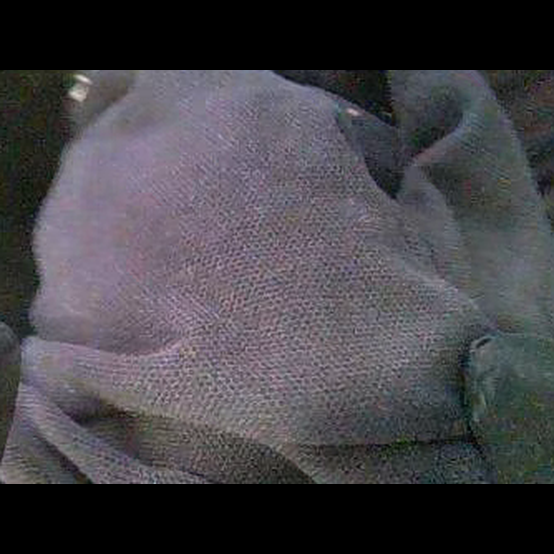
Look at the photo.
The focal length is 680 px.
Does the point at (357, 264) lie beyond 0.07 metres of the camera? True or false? true
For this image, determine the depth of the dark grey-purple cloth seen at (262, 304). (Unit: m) 0.104 metres
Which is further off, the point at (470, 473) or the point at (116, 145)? the point at (116, 145)
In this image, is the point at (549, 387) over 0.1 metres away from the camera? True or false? false
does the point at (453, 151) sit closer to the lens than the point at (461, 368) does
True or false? false
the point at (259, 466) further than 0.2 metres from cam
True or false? false
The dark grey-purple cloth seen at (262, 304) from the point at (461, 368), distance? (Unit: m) 0.031 metres
